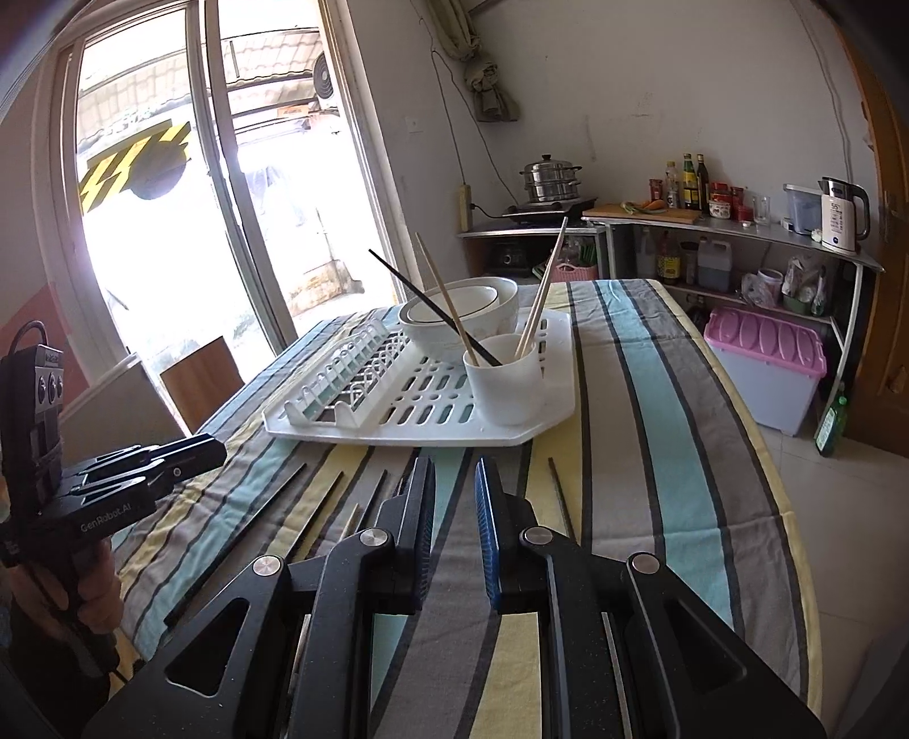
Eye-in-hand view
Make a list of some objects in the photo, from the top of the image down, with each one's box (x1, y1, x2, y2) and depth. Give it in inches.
1. dark glass bottle: [682, 153, 700, 210]; 42.2 in
2. dark glass bottle: [696, 154, 710, 215]; 39.0 in
3. wooden cutting board: [583, 204, 701, 225]; 38.1 in
4. chopstick: [514, 217, 568, 361]; 12.3 in
5. clear plastic container: [636, 227, 657, 279]; 52.3 in
6. clear plastic container: [698, 237, 732, 293]; 42.3 in
7. pink basket: [551, 263, 599, 283]; 53.4 in
8. white bowl: [399, 277, 519, 365]; 15.5 in
9. white bowl: [406, 285, 499, 324]; 18.4 in
10. white dish rack: [263, 310, 575, 447]; 17.7 in
11. white plastic cup: [463, 334, 545, 426]; 11.6 in

